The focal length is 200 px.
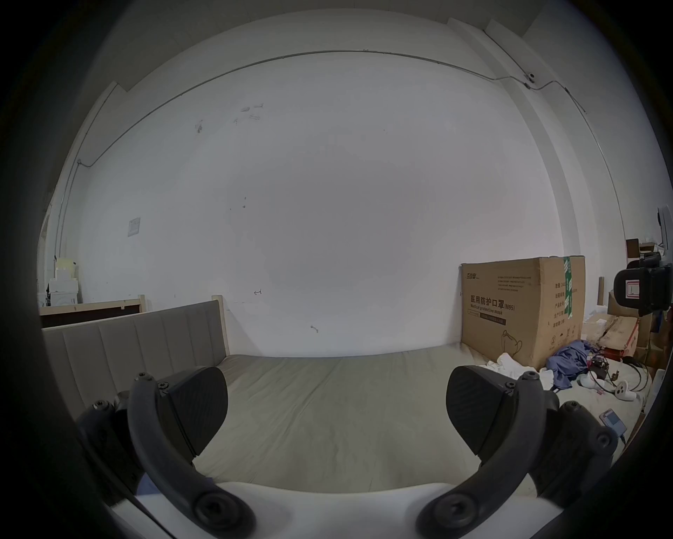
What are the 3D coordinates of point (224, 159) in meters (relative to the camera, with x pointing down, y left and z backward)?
(-0.819, 0.835, -1.173)

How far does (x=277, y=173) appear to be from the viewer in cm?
115.4

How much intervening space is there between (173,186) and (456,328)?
2.385 meters

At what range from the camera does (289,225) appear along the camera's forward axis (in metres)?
1.144

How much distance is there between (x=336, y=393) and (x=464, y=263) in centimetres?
101.7

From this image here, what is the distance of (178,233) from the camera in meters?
1.173

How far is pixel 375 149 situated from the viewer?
113.2 centimetres

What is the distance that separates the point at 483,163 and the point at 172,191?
2.482 metres

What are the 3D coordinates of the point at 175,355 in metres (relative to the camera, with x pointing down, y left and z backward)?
(0.377, 0.718, -0.634)

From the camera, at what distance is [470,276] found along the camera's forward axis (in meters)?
1.007

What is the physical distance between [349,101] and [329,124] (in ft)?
0.953

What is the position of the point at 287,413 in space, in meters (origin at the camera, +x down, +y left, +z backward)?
(0.496, 0.172, -0.559)

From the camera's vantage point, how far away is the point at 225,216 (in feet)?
3.809

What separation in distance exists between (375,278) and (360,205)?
0.438m

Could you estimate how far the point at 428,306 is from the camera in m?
1.105

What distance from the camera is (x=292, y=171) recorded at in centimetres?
115.1

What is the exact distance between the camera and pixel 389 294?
1.115 m

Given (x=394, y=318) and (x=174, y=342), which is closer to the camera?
(x=174, y=342)

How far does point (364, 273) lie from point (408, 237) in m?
0.342
